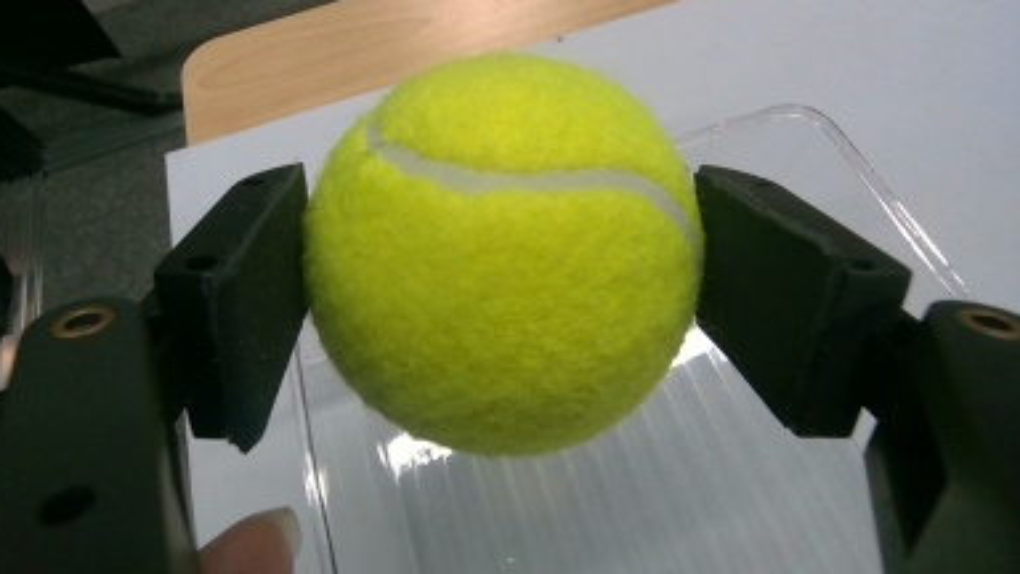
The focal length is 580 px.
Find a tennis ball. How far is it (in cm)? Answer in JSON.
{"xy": [503, 221], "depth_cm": 6.3}
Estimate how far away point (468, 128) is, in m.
0.068
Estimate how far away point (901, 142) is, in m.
0.236
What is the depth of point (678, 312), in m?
0.078
